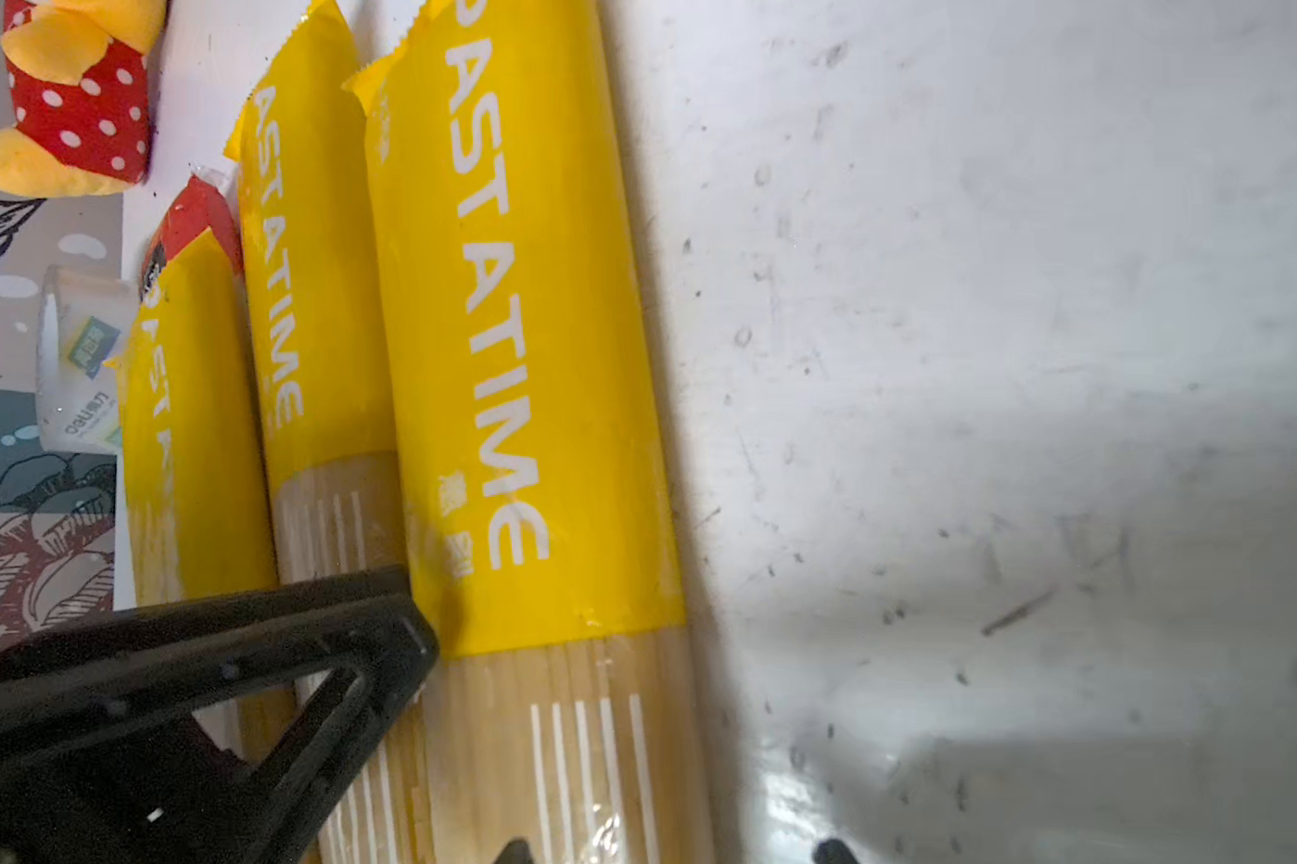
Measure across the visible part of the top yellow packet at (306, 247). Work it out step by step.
Real span ≈ 13.7 cm
Edges: (286, 41), (328, 461)
Span in the image = √((328 − 286)² + (461 − 41)²) = 422 px
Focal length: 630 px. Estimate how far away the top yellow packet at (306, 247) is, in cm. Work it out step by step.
Distance = focal length × real span ÷ span in the image = 630 × 13.7 ÷ 422 = 20.5 cm
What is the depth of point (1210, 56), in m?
0.080
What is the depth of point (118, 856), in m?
0.106
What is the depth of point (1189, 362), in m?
0.081
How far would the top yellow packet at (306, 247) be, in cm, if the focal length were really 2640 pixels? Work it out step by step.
Distance = focal length × real span ÷ span in the image = 2640 × 13.7 ÷ 422 = 85.7 cm
